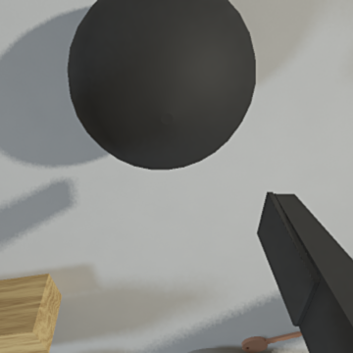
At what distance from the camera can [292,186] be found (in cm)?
19.8

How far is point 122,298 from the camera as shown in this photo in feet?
0.819

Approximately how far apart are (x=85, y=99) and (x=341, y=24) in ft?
0.390

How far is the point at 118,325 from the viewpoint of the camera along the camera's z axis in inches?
10.70

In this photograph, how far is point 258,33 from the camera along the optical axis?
0.145 metres

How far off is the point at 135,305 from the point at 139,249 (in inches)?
2.58

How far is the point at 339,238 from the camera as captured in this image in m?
0.228

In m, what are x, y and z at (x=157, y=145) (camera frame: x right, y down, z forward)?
(-0.006, -0.009, 0.098)

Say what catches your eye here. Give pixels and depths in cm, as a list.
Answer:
- key [263,343]: 29.9 cm
- ball [162,79]: 8.7 cm
- block [1,317]: 20.1 cm

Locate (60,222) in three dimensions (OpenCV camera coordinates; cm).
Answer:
(-7.4, 2.9, 19.8)

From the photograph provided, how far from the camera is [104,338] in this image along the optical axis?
0.925 ft

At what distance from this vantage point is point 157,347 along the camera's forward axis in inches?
11.69

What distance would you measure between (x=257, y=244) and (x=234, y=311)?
0.079 meters

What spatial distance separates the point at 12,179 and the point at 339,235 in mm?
212

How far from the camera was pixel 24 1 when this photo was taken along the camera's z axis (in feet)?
0.419
